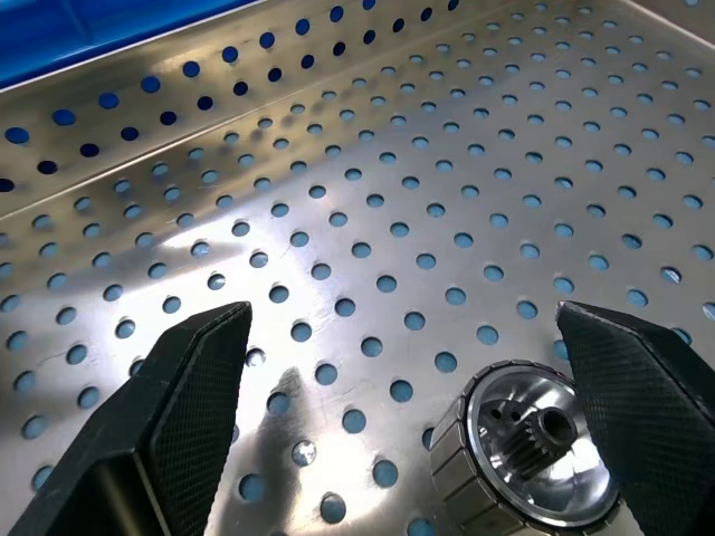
Would you say the spot at pixel (684, 314) sits under 3 inches away from the camera? Write 1 for yes and 0 for no.
Answer:
0
Between the spot at pixel (140, 382) and the spot at pixel (534, 428), what's closest to the camera?
Answer:
The spot at pixel (140, 382)
Guess how far the spot at pixel (329, 365) is from the lens. Round it. Write numbers in words.
Answer:
Five inches
How much deeper does the spot at pixel (649, 140) sit in the image than the spot at pixel (697, 437)? Round it. Write numbers in words.
Answer:
Four inches
Estimate how far from the lens the spot at pixel (80, 276) is. Round it. Write numbers in words.
Answer:
Six inches
Roughly how far is the spot at pixel (684, 314) from the spot at pixel (649, 140) in the actual scene? Round it. Write numbers in words.
Answer:
Three inches
